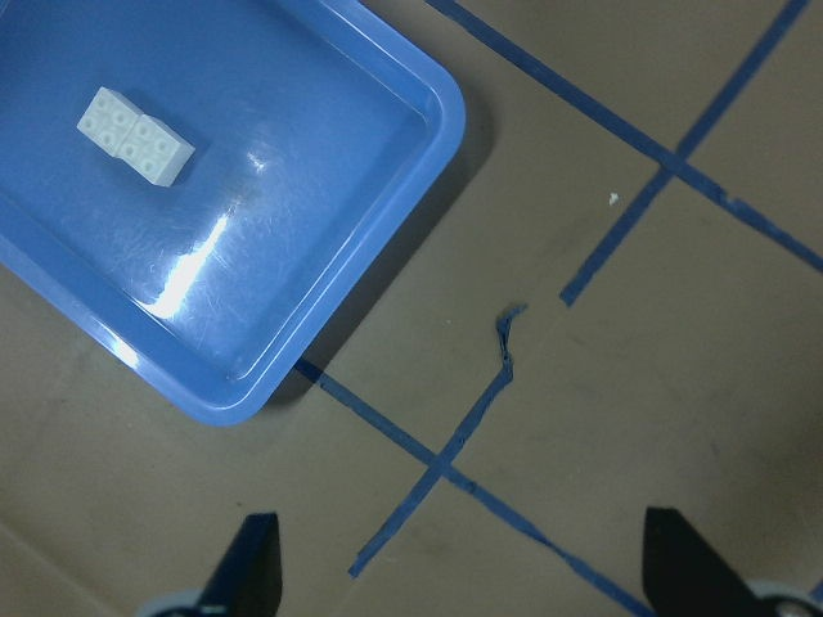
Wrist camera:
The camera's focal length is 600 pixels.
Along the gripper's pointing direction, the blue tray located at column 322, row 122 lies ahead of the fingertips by 24 cm.
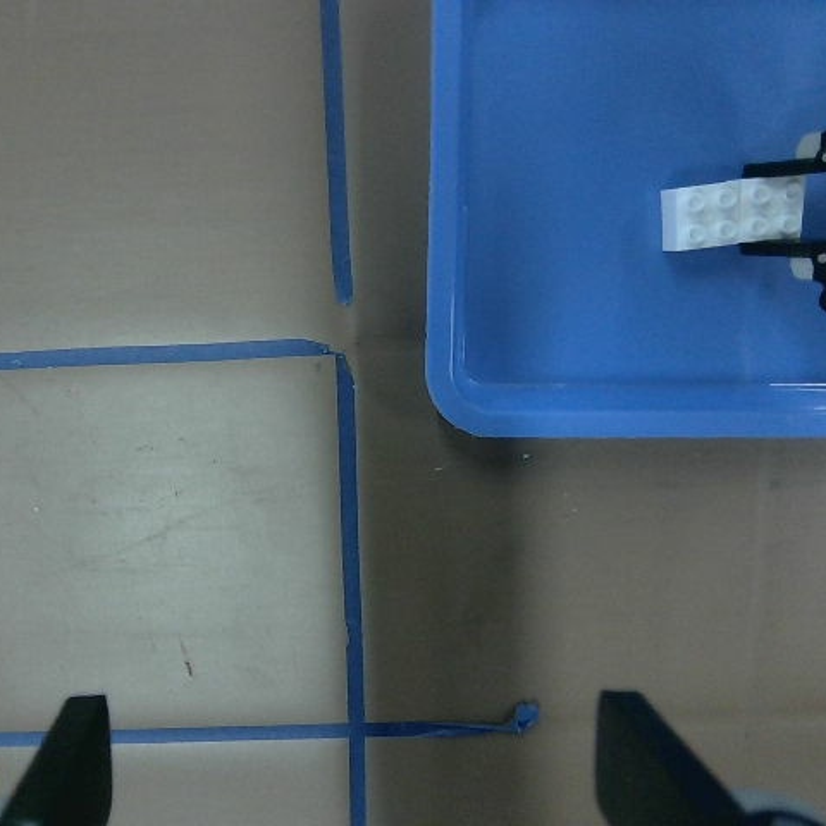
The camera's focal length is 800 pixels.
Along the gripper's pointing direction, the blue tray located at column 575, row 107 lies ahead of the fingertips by 29 cm.
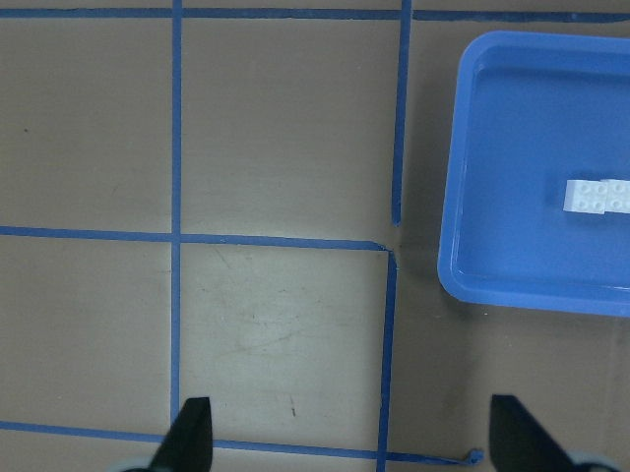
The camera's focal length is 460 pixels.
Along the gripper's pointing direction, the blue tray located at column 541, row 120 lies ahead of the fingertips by 33 cm.
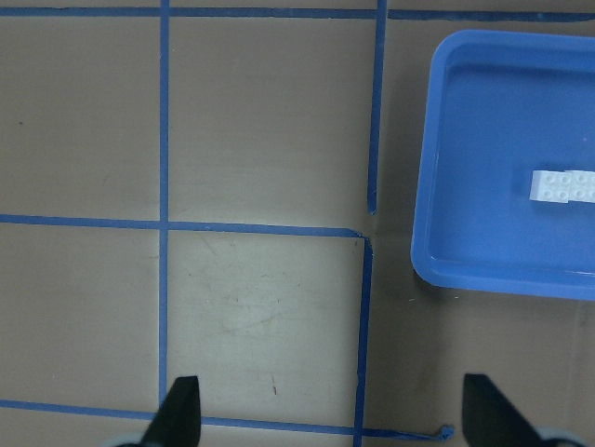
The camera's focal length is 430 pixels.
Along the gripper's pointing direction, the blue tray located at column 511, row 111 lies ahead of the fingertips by 33 cm.
